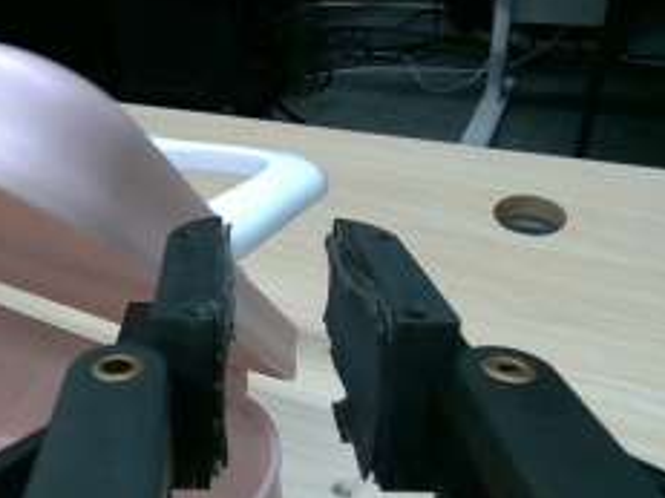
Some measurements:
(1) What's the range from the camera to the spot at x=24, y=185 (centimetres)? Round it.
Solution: Its depth is about 8 centimetres.
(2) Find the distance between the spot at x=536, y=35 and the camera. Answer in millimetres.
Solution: About 1905 millimetres from the camera.
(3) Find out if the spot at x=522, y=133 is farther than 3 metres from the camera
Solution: No
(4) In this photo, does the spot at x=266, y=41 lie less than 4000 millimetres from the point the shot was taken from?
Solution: Yes
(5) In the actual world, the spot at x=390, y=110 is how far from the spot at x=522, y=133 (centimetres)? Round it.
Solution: ~36 centimetres
